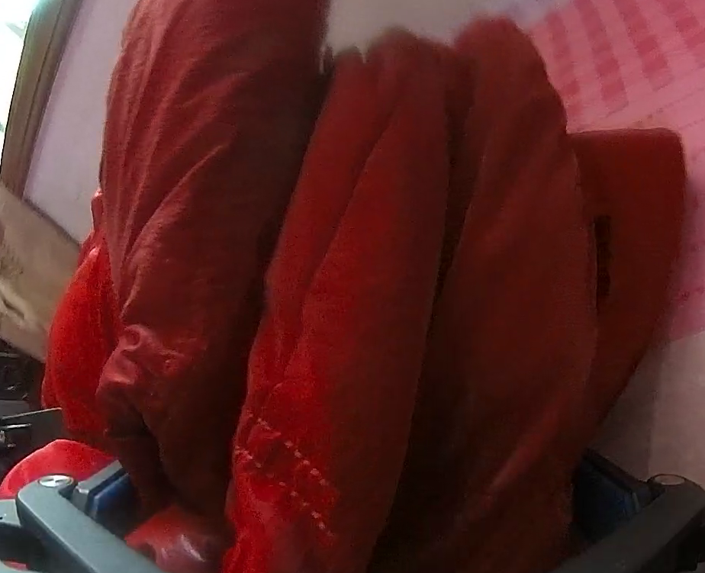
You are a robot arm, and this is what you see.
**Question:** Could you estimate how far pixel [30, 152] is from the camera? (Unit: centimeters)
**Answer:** The camera is 80.6cm from pixel [30, 152].

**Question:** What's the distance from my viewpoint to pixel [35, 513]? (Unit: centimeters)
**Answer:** 7.2cm from the camera.

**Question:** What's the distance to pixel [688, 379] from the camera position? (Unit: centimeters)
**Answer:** Pixel [688, 379] sits about 13.4cm away.

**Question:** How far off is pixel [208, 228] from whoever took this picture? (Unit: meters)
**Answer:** 0.096m.

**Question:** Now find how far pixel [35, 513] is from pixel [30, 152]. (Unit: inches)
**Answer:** Just about 36.0in.

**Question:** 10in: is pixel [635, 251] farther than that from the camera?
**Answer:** no

